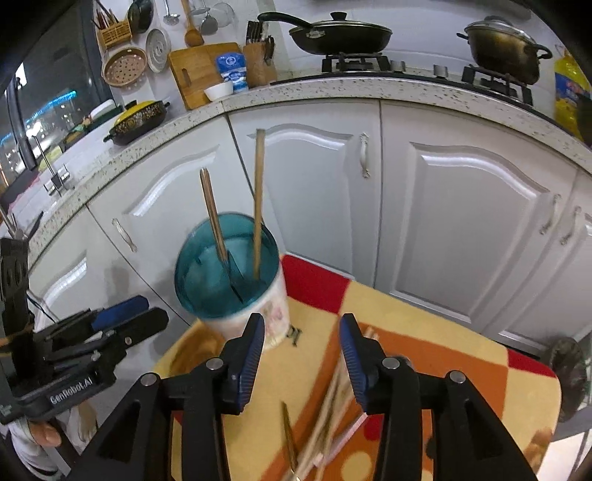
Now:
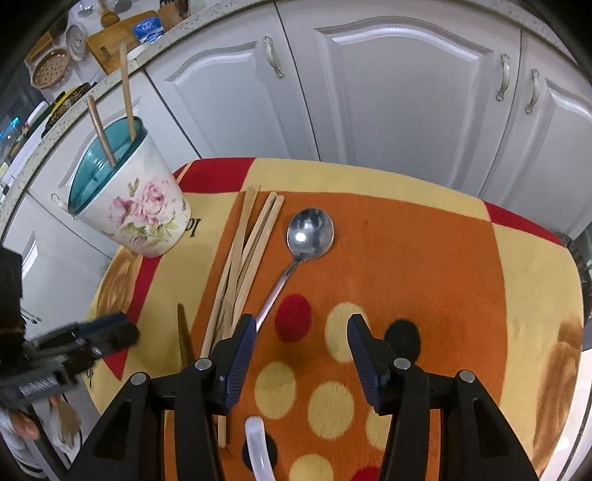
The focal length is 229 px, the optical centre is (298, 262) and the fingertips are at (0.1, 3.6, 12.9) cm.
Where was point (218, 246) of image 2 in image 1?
[321, 365]
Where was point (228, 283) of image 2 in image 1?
[334, 400]
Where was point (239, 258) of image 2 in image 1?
[343, 382]
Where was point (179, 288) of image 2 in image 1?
[283, 391]
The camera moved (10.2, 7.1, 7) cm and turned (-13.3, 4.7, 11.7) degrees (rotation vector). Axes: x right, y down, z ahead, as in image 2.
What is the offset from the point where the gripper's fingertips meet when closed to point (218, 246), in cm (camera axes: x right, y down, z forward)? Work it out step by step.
Match in image 1: (321, 365)
Lens distortion: too large to triangulate
Depth ≈ 21.2 cm
Right of the camera ≈ -7.7 cm
Down from the camera ≈ -1.5 cm
Offset = (right, down, depth) − fingertips = (-7.7, -1.5, 21.2) − (0.1, 3.6, 12.9) = (-7.8, -5.1, 8.3) cm
Would closing now pinch that exact spot? no
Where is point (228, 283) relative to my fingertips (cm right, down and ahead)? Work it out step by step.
Match in image 1: (334, 400)
Lens distortion: too large to triangulate
Depth ≈ 18.1 cm
Right of the camera ≈ -5.7 cm
Down from the camera ≈ 1.7 cm
Offset = (right, down, depth) − fingertips = (-5.7, 1.7, 18.1) − (0.1, 3.6, 12.9) = (-5.8, -1.9, 5.2) cm
Would closing now pinch that exact spot? no
